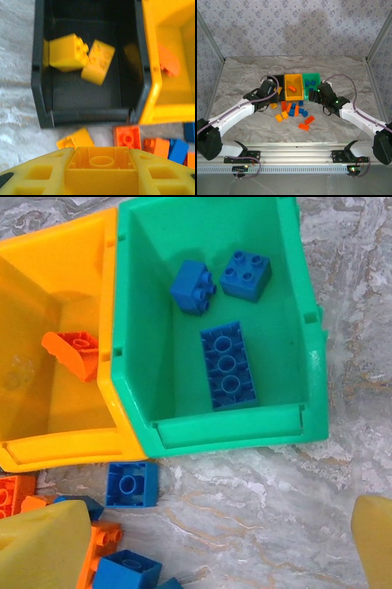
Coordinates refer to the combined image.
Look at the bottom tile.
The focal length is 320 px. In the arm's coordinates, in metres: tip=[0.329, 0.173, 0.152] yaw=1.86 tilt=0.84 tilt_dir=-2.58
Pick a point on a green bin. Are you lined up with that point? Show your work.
Green bin: at (308, 336)
Going straight down, the gripper lands at: (278, 511)
Gap right in the picture ≈ 0.032 m
Gap up in the picture ≈ 0.084 m
Picture right, in the arm's axes = (cos(yaw), sin(yaw)) = (cos(1.86), sin(1.86)) = (-0.285, 0.958)
Picture up, in the arm's axes = (-sin(yaw), cos(yaw)) = (-0.958, -0.285)
Move = gap right × picture right + gap up × picture up = 0.032 × (-0.285, 0.958) + 0.084 × (-0.958, -0.285) = (-0.090, 0.007) m
New position = tip + move = (0.329, 0.173) + (-0.090, 0.007) = (0.239, 0.180) m
Distance to move = √((-0.090)² + 0.007²) = 0.090 m
Lined up (within 0.02 m)? 0.090 ≥ 0.02, so no
